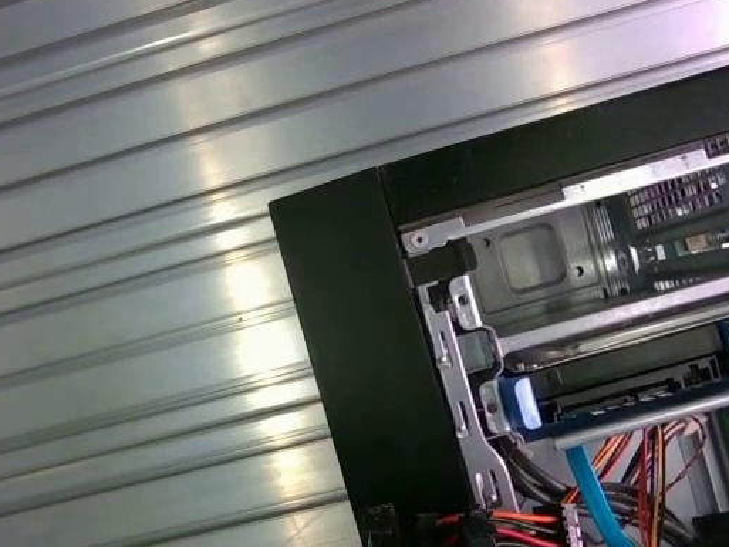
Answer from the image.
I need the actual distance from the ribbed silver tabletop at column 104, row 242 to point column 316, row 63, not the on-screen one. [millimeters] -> 177
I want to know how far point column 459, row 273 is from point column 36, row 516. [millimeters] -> 341
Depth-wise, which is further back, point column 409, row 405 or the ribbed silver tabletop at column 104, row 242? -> ribbed silver tabletop at column 104, row 242
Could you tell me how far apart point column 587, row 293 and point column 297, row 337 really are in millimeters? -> 178
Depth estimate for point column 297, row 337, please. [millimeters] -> 351
